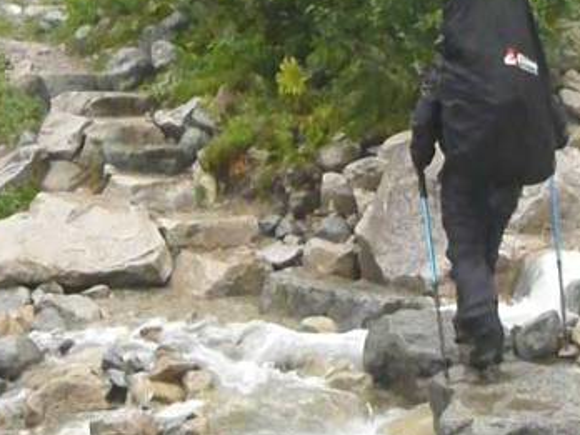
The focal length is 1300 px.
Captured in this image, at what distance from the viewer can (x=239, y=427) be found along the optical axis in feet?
26.7

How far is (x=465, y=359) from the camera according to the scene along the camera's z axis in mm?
7813

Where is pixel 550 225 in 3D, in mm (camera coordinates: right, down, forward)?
(2145, 65, 10570)

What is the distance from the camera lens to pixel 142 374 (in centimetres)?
909

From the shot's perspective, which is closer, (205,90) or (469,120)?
(469,120)

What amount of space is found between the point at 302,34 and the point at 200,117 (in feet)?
4.60

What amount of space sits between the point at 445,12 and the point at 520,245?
10.9 feet

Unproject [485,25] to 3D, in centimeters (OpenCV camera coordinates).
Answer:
(110, -107, 729)

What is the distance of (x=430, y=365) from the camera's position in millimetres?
8278

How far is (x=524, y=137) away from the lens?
737cm

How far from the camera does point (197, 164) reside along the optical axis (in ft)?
43.5

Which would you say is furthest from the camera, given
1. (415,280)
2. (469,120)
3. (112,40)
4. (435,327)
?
(112,40)

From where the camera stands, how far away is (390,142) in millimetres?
11549

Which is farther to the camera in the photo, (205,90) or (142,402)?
(205,90)

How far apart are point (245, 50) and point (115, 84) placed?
2.06 m

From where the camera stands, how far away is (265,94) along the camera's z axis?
13.6 metres

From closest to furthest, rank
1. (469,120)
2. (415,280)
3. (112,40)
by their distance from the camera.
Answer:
(469,120) → (415,280) → (112,40)

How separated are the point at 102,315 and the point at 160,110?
159 inches

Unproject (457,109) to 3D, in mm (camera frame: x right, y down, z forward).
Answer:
(951, -614, 7361)

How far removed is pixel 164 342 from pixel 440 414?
3.20 m

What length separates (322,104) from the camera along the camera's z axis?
1286 centimetres

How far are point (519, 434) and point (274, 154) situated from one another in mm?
6497

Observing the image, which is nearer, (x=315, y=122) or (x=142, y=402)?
(x=142, y=402)
